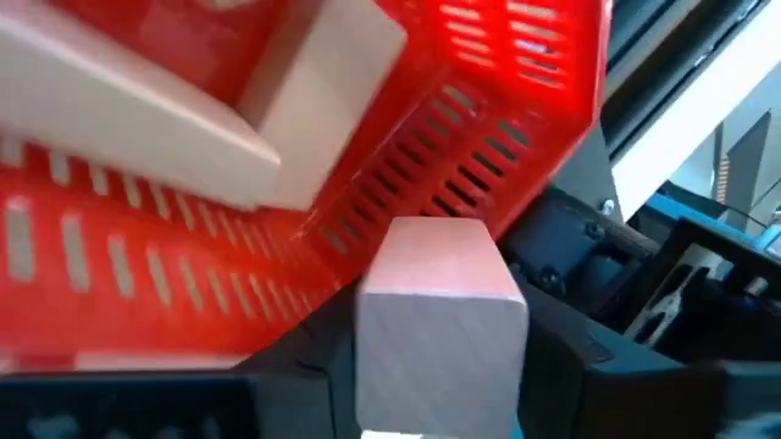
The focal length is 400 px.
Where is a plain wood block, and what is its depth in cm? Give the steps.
Pixel: (439, 299)
Edge pixels: (355, 328), (527, 328)
Apparent size = 527 − 355 = 172 px
True size ≈ 3.2 cm
Depth = focal length × true size ÷ apparent size = 400 × 3.2 ÷ 172 = 7.4 cm
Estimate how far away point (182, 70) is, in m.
0.11
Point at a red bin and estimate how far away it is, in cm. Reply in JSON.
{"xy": [367, 135], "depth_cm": 15.3}
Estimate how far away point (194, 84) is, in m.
0.11
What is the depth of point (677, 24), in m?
0.20
